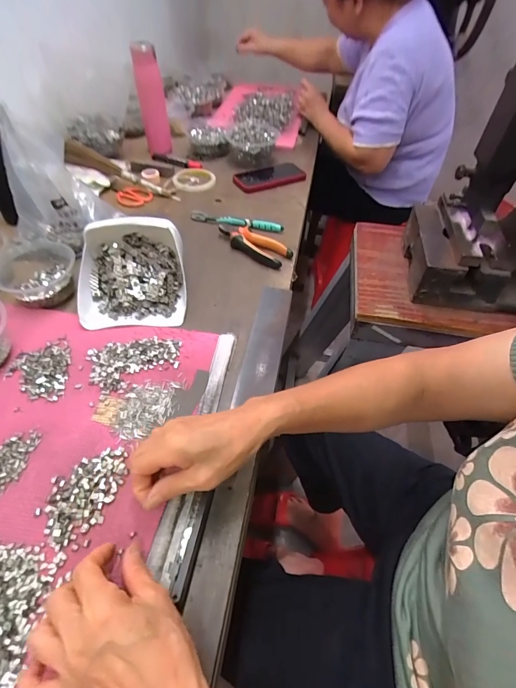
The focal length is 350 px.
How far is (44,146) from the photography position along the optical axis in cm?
54.4

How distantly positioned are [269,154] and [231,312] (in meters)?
0.540

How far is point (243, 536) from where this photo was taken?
13.75 inches

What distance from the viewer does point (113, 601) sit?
0.809ft

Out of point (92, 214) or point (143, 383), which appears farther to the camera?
point (92, 214)

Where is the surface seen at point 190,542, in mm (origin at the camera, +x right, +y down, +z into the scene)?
(-61, 178, 315)

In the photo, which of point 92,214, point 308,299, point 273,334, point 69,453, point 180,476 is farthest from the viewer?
point 308,299

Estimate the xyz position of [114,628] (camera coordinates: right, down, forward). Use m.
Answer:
(-0.095, 0.189, 0.234)

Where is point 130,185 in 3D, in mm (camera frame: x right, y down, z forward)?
(-279, -346, 769)

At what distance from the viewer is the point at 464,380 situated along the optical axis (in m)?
0.338

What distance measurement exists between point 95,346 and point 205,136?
26.35 inches

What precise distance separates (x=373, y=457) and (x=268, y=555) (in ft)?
1.668

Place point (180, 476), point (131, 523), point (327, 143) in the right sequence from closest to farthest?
point (180, 476) → point (131, 523) → point (327, 143)

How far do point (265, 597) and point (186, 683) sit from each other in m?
0.288

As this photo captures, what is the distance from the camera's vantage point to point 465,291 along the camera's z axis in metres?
0.583

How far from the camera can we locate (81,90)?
768 mm

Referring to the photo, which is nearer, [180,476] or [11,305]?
[180,476]

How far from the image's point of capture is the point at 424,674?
1.082 ft

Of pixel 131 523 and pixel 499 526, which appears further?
pixel 131 523

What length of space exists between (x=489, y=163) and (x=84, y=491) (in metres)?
0.672

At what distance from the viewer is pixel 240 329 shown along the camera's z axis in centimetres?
52.4

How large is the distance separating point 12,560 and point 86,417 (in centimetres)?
14.6

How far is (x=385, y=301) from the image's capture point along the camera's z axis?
618 mm
